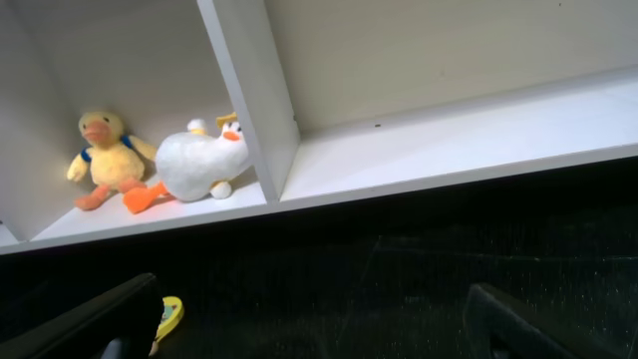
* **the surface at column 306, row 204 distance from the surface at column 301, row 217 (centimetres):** 12.5
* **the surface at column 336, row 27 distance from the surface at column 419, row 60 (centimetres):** 12.0
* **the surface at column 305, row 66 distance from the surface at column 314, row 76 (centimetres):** 1.8
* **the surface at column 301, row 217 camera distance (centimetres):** 44.4
